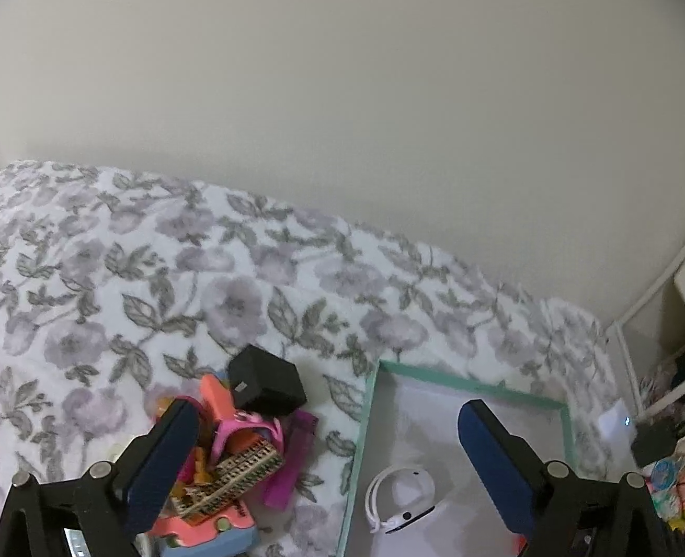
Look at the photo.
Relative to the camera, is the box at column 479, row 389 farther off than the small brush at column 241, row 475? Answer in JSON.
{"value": true}
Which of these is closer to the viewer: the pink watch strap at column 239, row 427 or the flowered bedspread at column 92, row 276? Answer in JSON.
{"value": "pink watch strap"}
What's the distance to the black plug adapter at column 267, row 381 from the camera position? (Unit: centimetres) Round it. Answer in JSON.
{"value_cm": 21}
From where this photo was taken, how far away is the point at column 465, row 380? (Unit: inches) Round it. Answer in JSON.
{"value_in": 10}
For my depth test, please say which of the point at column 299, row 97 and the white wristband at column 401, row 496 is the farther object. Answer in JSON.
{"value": "point at column 299, row 97"}
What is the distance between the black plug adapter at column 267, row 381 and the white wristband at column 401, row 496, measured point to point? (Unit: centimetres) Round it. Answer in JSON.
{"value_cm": 14}
